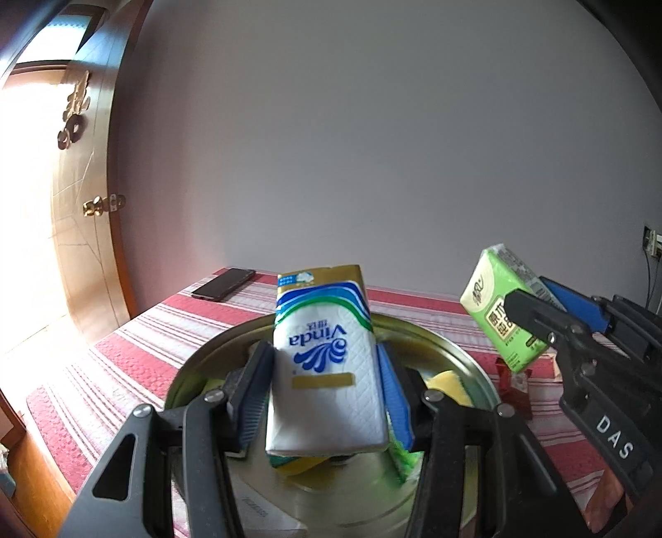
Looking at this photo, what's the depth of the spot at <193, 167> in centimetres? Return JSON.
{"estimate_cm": 54.6}

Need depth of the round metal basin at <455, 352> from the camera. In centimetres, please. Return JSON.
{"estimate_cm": 20.3}

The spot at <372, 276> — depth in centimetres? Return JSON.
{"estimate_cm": 51.5}

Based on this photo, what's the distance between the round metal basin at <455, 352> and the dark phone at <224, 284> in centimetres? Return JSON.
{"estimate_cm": 43.9}

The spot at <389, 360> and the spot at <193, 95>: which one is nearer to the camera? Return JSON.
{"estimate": "spot at <389, 360>"}

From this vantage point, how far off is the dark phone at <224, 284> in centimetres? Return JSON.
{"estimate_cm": 49.3}

